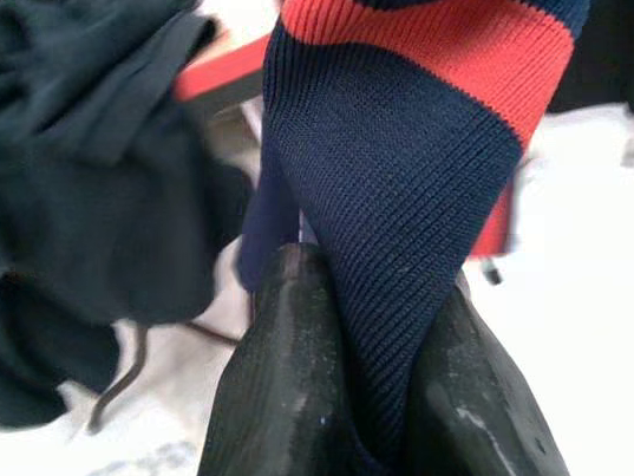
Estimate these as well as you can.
- Not the pixel distance, the real one: how far is point 194,236 from point 309,32 (millimetres)?
- 278 mm
- Give the pixel coordinates of a navy knit garment.
- 402,186
- Estimate the distance from the camera to point 461,126. Measure in millimetres.
- 64 mm
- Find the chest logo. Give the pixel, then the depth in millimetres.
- Chest logo not visible
